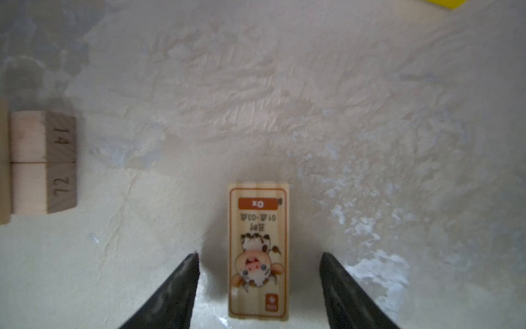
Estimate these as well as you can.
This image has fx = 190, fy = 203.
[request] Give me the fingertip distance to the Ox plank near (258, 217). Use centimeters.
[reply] About 2.7cm from the Ox plank near (258, 217).
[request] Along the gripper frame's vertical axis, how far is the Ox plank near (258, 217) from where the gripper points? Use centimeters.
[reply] Move 2.7cm up.
